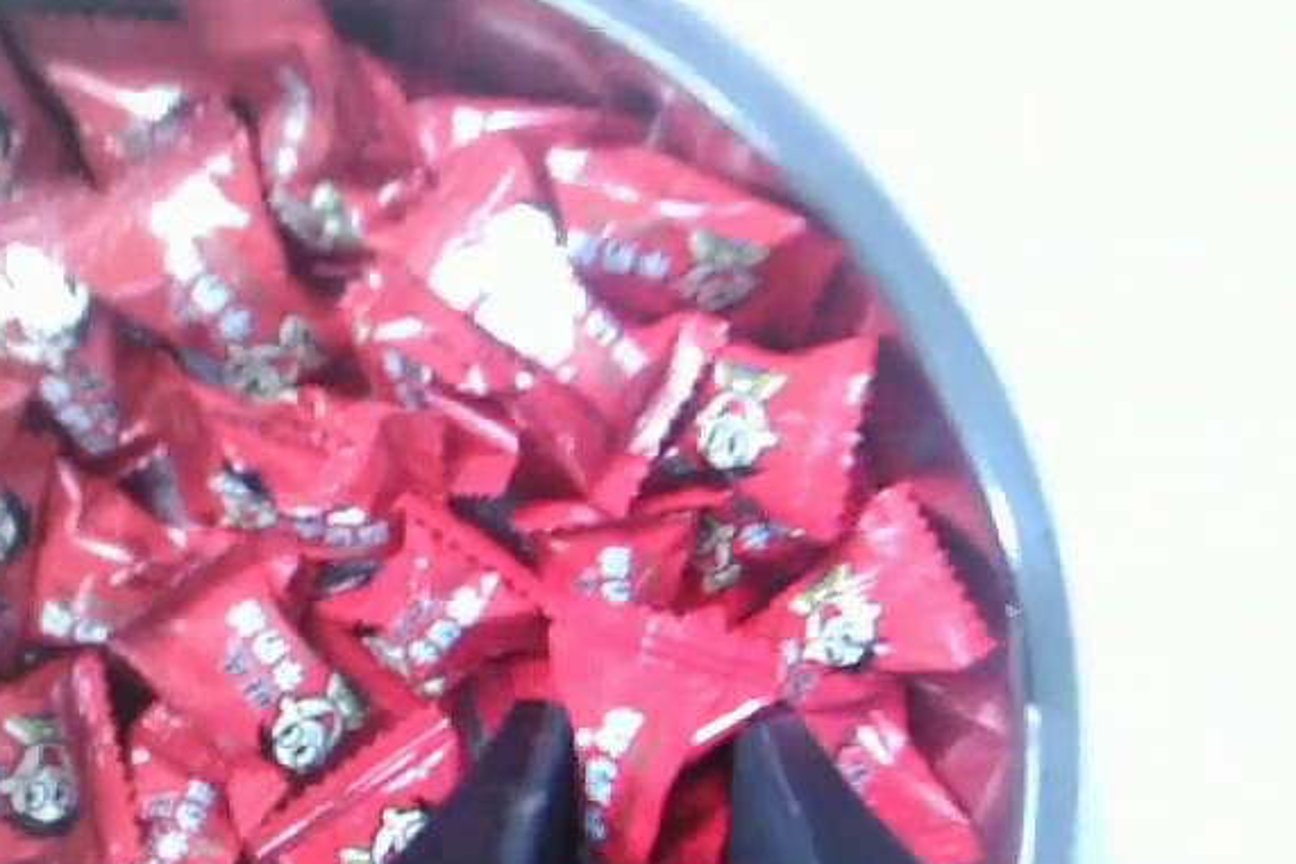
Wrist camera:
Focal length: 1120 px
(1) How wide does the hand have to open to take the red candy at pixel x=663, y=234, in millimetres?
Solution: Around 21 mm, I'd say.
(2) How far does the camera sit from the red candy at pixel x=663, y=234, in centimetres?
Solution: About 14.5 cm from the camera.
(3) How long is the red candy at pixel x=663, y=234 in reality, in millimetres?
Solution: 38 mm.
